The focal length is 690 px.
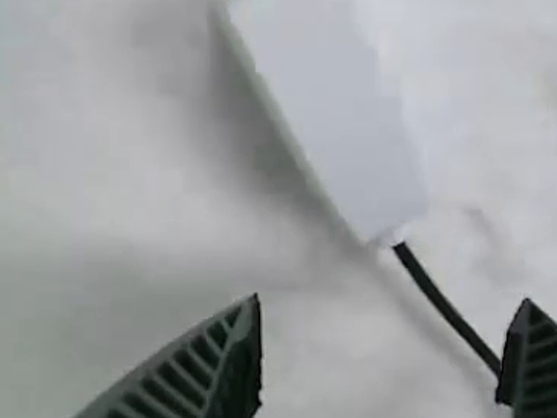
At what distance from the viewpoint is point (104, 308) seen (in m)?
0.16

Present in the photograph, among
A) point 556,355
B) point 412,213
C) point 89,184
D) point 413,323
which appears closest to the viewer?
point 556,355

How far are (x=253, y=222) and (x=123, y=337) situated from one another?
0.04 m

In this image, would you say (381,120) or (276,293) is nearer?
(381,120)

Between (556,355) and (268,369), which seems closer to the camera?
(556,355)

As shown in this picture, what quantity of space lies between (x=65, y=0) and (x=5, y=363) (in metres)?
0.09

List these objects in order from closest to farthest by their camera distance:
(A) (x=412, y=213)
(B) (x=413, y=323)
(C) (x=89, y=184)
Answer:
(A) (x=412, y=213)
(C) (x=89, y=184)
(B) (x=413, y=323)

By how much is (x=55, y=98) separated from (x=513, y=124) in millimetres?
97

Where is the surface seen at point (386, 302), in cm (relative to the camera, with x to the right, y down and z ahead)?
(2.6, 2.3, 16.6)

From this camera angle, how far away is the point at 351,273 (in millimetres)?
162

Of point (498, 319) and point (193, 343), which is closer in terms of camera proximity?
point (193, 343)

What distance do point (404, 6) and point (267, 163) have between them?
0.04 metres

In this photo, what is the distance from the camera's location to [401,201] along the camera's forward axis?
12.7 centimetres

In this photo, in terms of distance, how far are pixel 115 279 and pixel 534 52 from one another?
10.4 centimetres

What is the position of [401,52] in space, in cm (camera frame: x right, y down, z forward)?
(2.5, -3.2, 14.1)

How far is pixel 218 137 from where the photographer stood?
146mm

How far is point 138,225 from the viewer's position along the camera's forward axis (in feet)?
0.50

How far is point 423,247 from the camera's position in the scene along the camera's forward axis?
0.526ft

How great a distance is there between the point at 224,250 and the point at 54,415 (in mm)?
61

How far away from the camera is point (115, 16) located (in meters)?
0.14

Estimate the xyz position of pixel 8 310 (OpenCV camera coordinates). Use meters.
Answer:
(-0.061, 0.023, 0.160)

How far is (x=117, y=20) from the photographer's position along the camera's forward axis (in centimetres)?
13.5

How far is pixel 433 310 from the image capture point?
16.8 cm
